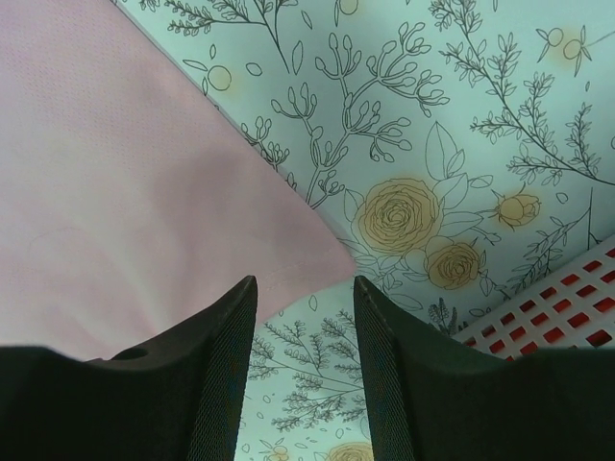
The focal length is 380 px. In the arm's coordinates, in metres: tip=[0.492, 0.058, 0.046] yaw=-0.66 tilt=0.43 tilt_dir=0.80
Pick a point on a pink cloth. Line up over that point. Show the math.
Pink cloth: at (139, 206)
Going straight down, the gripper lands at: (301, 245)
Gap right in the image ≈ -0.072 m
Gap up in the image ≈ 0.020 m
Image right, in the arm's axes = (cos(yaw), sin(yaw)) = (cos(-0.66), sin(-0.66)) = (0.790, -0.613)
Image up, in the arm's axes = (-sin(yaw), cos(yaw)) = (0.613, 0.790)
Move = gap right × image right + gap up × image up = -0.072 × (0.790, -0.613) + 0.020 × (0.613, 0.790) = (-0.045, 0.060) m
Goal = tip + move = (0.492, 0.058) + (-0.045, 0.060) = (0.447, 0.118) m
Distance to move = √((-0.045)² + 0.060²) = 0.075 m
Lined up before moving (within 0.02 m)? 0.075 ≥ 0.02, so no
